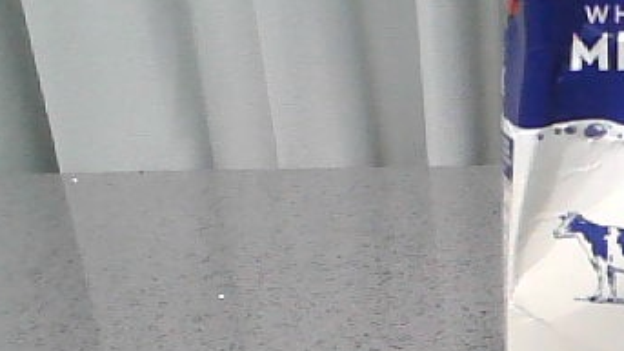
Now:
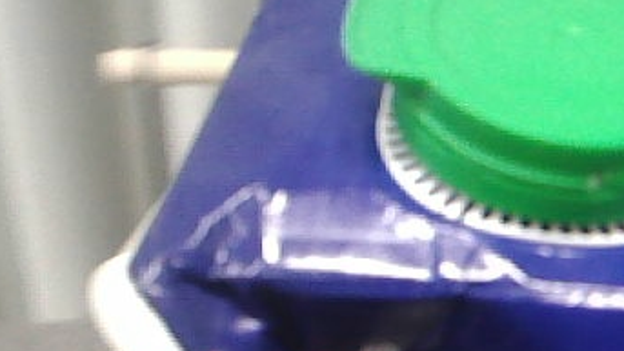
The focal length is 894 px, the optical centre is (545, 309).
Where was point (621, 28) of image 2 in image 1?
out of view
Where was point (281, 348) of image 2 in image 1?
out of view
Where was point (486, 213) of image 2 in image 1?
out of view
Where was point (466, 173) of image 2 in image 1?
out of view
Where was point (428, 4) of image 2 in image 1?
out of view
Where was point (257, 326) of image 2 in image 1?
out of view
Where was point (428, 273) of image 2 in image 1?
out of view
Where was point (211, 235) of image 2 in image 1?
out of view
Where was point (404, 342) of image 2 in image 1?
out of view
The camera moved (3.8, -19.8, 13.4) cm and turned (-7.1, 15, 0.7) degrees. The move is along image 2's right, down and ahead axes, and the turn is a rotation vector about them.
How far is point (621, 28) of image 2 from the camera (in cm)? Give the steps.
Match in image 1: out of view, so can't triangulate
Estimated depth ~ 7.2 cm
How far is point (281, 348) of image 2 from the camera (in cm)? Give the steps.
Match in image 1: out of view, so can't triangulate
Estimated depth ~ 7.1 cm
